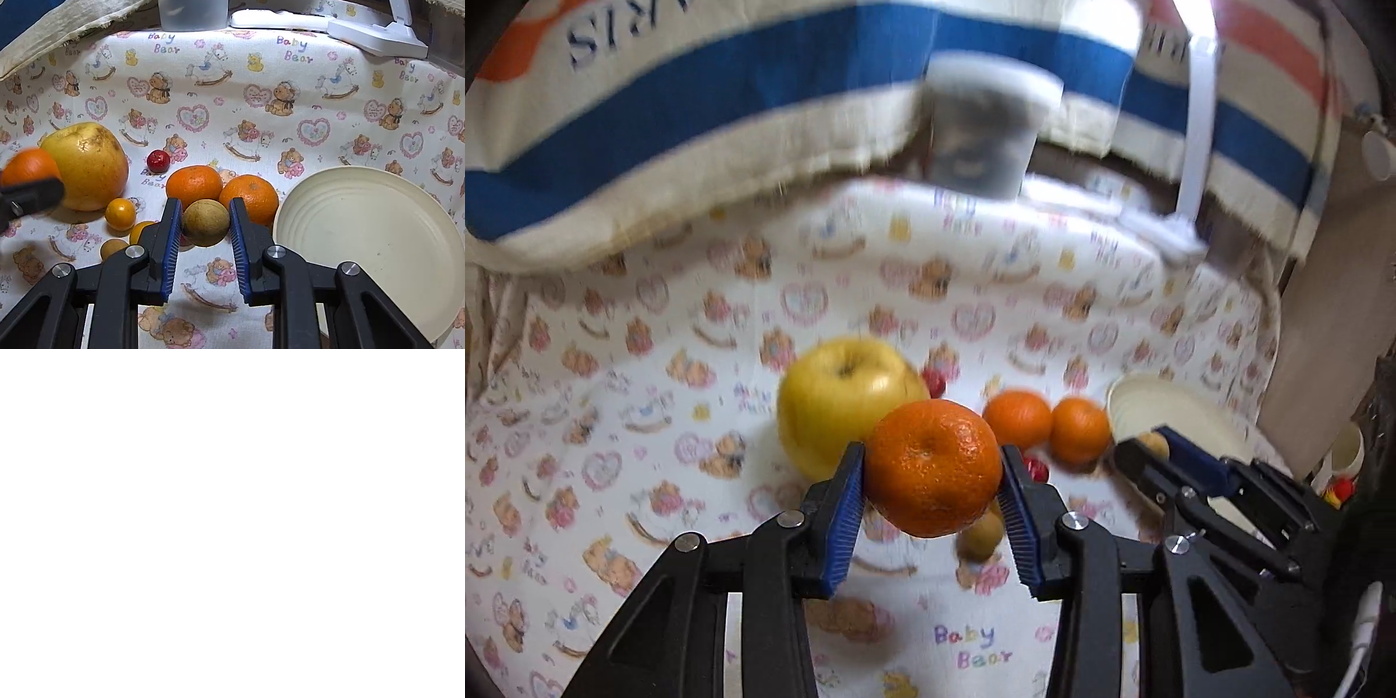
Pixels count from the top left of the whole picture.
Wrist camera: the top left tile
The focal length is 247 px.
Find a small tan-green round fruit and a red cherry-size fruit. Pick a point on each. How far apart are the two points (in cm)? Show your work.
Small tan-green round fruit: pixel (205, 222), depth ≈ 10.8 cm
Red cherry-size fruit: pixel (158, 160), depth ≈ 26.6 cm
Difference across the image ≈ 5.3 cm
Depth difference = 26.6 − 10.8 = 15.8 cm
Straight-line distance = √(difference across the image² + depth difference²) = √(5.3² + 15.8²) = 16.7 cm
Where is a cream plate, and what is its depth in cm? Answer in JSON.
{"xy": [372, 252], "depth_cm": 15.8}
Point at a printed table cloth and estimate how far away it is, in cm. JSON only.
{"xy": [326, 119], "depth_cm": 23.7}
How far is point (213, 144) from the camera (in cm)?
27.8
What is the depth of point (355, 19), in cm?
27.0
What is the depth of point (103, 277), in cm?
6.4
